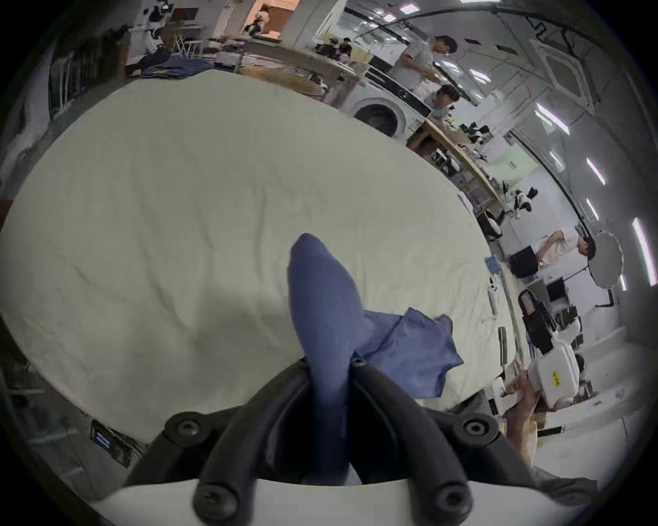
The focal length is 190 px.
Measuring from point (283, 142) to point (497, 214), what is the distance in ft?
15.44

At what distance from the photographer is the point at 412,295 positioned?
0.38 meters

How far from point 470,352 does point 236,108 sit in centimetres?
94.3

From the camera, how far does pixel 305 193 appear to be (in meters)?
0.35

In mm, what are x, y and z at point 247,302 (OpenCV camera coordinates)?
(-101, 48, 225)

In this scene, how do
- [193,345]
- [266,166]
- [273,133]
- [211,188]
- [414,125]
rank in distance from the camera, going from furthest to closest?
[414,125] > [273,133] > [266,166] > [211,188] > [193,345]

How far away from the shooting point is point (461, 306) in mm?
465

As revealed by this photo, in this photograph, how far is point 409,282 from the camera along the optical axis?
0.39m

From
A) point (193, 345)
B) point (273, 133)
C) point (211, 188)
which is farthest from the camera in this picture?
point (273, 133)

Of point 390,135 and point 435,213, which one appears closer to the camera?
point 435,213

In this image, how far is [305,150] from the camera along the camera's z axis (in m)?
0.42

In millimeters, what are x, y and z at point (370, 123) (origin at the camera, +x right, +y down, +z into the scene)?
(305, -1051, 1193)

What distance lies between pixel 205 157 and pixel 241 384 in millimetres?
370

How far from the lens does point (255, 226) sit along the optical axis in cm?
27.5

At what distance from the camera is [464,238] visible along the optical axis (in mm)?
699

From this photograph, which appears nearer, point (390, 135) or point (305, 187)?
point (305, 187)

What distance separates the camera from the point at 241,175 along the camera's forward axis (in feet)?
0.99

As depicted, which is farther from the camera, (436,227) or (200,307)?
(436,227)

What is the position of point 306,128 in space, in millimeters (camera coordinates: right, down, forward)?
(-67, -405, 491)

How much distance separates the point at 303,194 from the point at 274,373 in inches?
11.79

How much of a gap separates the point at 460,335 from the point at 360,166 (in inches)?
21.36

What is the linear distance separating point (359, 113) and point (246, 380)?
1566mm

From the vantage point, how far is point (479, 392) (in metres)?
0.38
